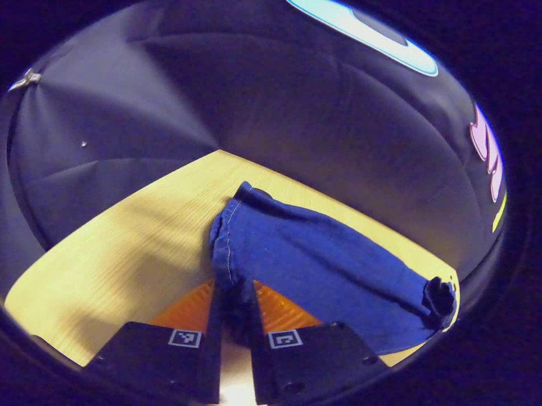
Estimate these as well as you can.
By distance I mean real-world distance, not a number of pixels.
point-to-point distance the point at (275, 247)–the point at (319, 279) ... 8 cm.
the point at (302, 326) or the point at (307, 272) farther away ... The point at (307, 272).
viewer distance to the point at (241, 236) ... 22 cm.
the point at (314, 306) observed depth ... 17 cm.
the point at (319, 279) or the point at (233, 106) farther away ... The point at (233, 106).
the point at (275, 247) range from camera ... 22 cm.
